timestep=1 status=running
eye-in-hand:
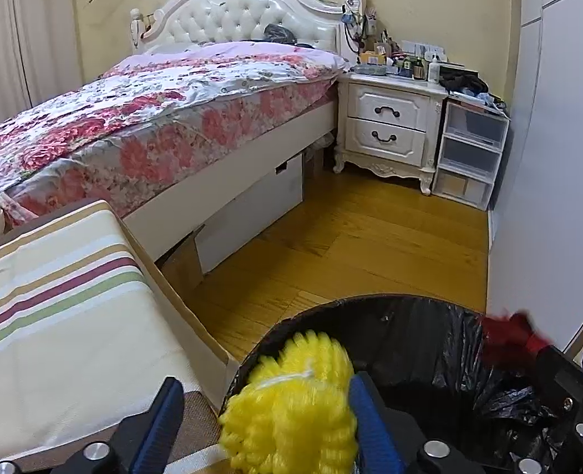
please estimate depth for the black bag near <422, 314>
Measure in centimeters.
28.7

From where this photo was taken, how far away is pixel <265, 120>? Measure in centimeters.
115.2

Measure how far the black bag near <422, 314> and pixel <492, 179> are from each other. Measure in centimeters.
156.0

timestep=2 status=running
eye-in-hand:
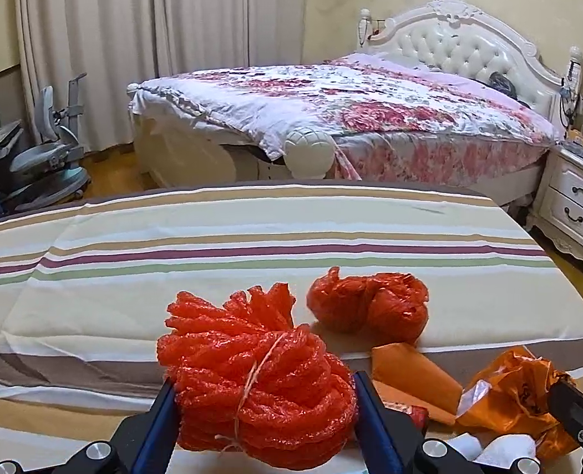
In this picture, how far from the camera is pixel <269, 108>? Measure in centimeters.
71.9

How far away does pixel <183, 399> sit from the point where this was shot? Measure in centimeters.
8.9

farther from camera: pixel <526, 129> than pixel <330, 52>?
Nope

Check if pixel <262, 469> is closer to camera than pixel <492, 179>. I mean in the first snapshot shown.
Yep

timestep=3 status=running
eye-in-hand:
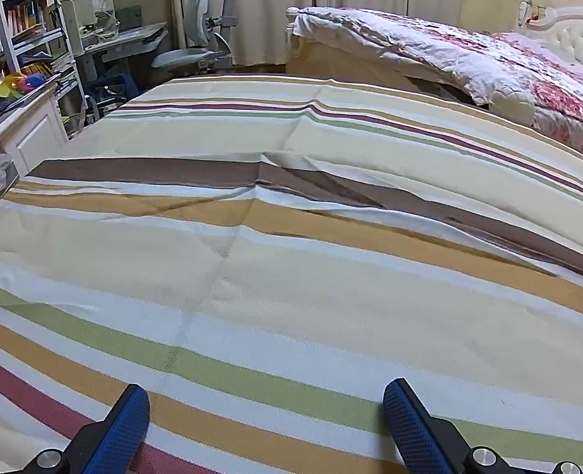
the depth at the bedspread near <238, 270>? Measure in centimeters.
15.7

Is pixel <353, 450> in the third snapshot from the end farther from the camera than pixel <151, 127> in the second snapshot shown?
Nope

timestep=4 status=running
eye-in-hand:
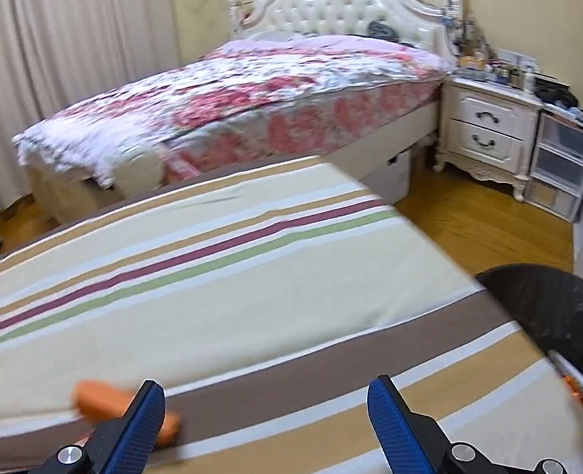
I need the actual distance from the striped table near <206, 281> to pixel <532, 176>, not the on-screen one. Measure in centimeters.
185.3

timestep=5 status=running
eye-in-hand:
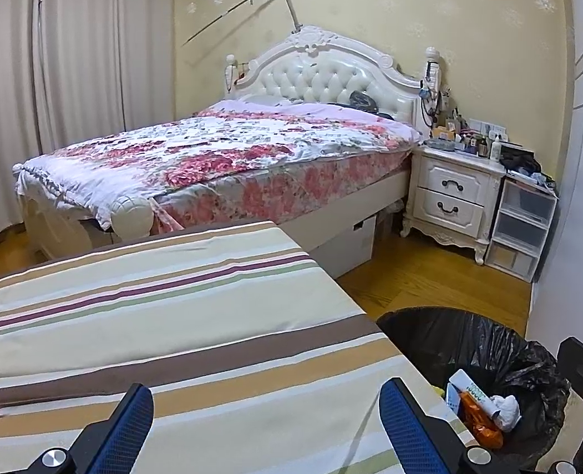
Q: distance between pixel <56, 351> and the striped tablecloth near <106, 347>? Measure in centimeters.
5.7

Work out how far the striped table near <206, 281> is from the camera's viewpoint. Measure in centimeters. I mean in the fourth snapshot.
22.8

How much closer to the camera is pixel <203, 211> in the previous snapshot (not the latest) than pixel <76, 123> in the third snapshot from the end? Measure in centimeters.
99.0

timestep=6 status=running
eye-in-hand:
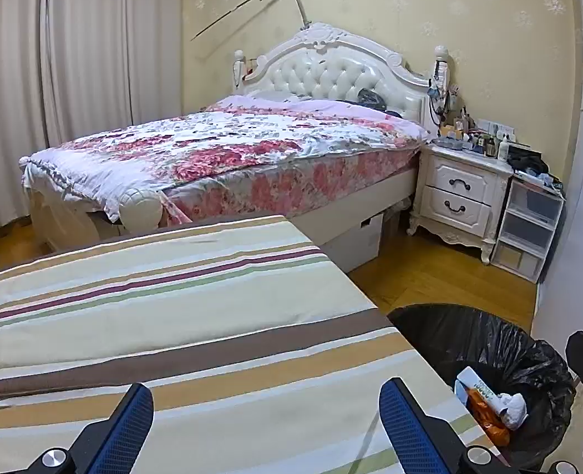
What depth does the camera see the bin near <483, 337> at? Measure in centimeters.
41.1

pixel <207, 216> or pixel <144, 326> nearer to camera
pixel <144, 326>

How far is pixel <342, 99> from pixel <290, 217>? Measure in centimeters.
161.9

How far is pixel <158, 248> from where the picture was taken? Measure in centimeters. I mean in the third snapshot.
16.8

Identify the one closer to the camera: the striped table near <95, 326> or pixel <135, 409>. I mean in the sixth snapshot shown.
pixel <135, 409>

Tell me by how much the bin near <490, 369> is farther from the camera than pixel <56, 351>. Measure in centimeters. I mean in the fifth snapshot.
12.0

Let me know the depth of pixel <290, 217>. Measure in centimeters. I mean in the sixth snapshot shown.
109.4

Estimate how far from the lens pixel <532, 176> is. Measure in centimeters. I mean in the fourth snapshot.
145.5

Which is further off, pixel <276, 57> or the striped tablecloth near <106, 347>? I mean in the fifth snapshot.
pixel <276, 57>

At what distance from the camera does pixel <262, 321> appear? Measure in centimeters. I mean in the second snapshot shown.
11.6

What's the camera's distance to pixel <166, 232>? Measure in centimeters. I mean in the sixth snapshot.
47.0

